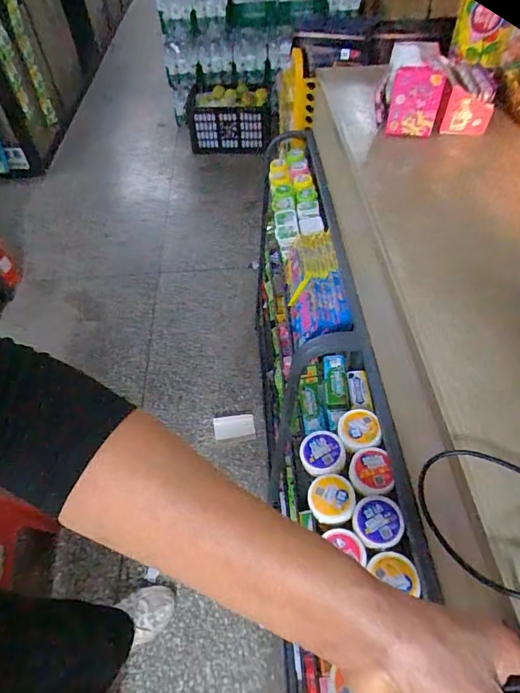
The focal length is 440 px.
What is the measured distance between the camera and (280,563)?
237 millimetres

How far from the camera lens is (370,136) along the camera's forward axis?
72.3 centimetres

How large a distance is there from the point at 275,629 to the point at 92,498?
12.5 centimetres

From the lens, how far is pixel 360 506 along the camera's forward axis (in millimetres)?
491

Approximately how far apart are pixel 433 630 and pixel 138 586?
1.068 meters

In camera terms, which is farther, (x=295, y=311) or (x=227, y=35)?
(x=227, y=35)

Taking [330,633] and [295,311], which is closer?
[330,633]

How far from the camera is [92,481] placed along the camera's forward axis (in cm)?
24.2

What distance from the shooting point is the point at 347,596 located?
22.9 cm

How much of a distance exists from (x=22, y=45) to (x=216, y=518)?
2.566 metres

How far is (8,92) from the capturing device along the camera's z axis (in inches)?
81.49

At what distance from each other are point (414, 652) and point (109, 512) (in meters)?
0.174

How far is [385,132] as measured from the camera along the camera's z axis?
0.689 meters

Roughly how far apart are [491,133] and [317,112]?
384mm

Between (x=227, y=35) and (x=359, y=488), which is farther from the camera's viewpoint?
(x=227, y=35)

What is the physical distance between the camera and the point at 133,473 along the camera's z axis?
0.247 metres

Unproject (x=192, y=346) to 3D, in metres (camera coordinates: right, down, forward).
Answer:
(-0.248, -0.001, 1.612)

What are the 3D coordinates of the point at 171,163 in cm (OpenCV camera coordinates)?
(-44.4, -91.5, 219.6)

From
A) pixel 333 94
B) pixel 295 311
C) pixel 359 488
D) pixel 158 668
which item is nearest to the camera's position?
pixel 359 488

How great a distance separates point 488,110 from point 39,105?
227.7cm

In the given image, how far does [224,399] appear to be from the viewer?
1.445 meters

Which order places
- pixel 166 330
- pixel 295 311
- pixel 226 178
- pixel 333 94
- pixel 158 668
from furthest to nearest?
pixel 226 178
pixel 166 330
pixel 158 668
pixel 333 94
pixel 295 311

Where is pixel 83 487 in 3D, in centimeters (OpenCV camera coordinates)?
(-9.8, 7.8, 24.3)
